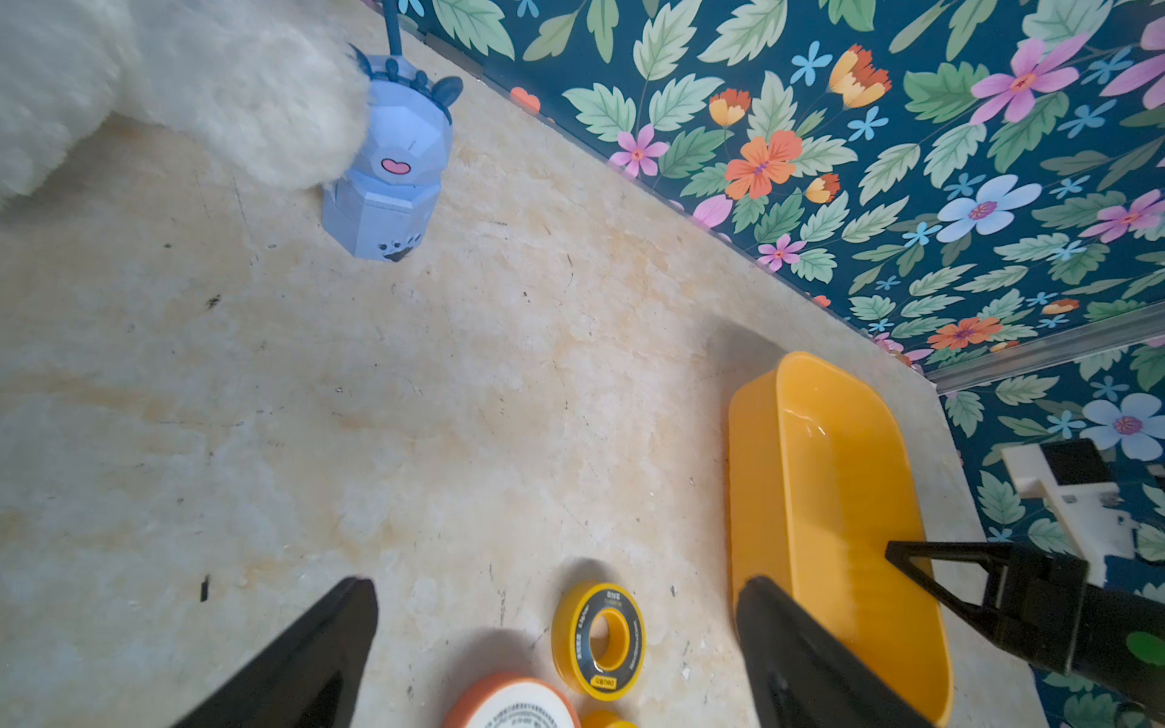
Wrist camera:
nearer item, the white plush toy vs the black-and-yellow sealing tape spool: the white plush toy
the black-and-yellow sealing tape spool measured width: 5.7 cm
